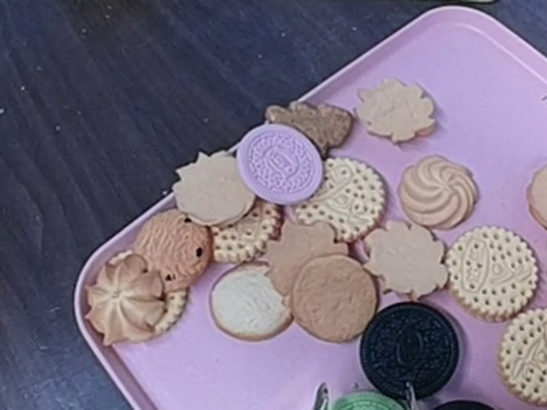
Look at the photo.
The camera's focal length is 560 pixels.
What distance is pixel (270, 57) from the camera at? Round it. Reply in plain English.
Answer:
Somewhere near 0.35 m.
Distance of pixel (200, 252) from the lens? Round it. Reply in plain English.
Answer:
Looks like 0.27 m.
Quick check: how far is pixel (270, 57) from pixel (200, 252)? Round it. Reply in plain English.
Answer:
It's about 0.14 m.
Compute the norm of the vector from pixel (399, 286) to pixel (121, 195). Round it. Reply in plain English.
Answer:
roughly 0.16 m
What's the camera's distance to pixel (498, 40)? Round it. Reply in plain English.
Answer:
About 0.33 m.
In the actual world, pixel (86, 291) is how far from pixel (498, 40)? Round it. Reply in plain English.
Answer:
0.29 m or so.
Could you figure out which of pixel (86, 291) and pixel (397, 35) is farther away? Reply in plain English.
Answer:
The farther one is pixel (397, 35).
